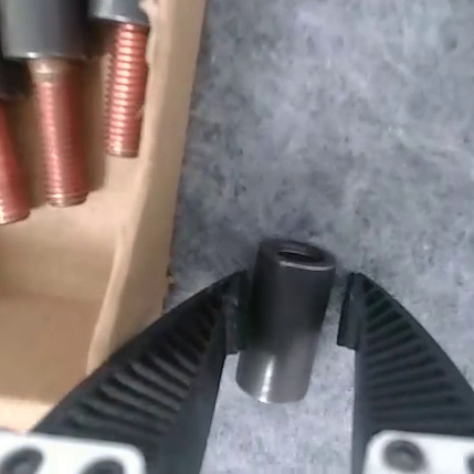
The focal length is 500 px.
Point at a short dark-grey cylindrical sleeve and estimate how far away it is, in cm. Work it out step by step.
Location: (285, 330)
Opposite edges: (266, 401), (301, 242)
Apparent span = √((301 − 266)² + (401 − 242)²) = 163 px
Actual span ≈ 3.9 cm
Distance = focal length × actual span ÷ apparent span = 500 × 3.9 ÷ 163 = 12.0 cm
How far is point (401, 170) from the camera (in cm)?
12.6
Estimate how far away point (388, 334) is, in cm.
10.3
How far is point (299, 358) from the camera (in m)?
0.118
